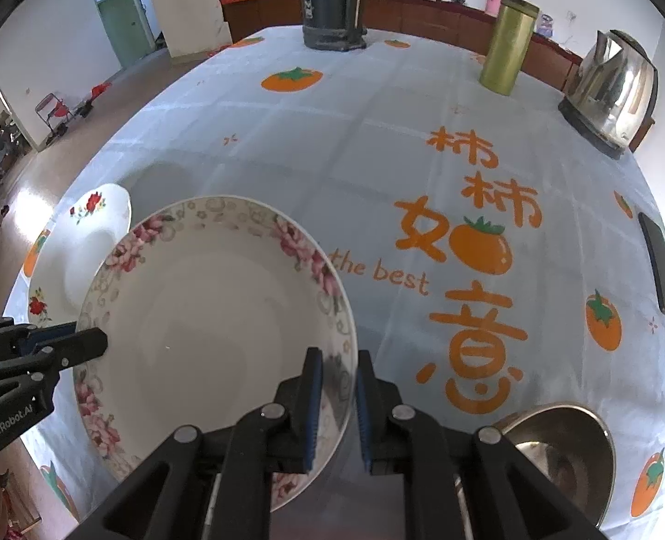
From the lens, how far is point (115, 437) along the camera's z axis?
11.1 cm

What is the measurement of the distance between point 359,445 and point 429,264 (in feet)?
0.43

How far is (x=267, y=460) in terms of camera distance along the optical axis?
60mm

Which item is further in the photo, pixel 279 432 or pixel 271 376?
pixel 271 376

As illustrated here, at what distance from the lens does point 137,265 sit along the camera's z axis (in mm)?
154

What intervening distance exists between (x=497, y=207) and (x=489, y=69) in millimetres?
313

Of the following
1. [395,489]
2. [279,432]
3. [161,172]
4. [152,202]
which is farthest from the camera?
[161,172]

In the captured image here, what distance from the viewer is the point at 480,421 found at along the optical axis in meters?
0.14

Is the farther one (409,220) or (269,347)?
(409,220)

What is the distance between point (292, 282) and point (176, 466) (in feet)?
0.35

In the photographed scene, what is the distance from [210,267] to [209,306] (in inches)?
0.92

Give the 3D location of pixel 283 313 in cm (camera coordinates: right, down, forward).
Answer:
(-2.6, 2.3, 14.6)

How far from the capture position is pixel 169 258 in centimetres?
16.0

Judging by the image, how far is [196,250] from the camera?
0.528 feet

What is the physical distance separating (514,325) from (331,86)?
358 millimetres

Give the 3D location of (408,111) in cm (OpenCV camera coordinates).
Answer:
(9.0, -19.2, 29.4)

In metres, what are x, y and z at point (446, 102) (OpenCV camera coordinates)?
(0.150, -0.228, 0.310)

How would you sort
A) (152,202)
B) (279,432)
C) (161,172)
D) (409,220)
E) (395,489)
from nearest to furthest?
(279,432) < (395,489) < (409,220) < (152,202) < (161,172)

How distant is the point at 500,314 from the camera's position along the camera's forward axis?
0.18 m

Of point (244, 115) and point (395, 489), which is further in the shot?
point (244, 115)

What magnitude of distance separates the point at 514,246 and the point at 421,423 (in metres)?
0.20

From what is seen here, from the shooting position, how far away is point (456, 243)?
206 millimetres

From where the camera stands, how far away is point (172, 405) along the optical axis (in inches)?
5.29
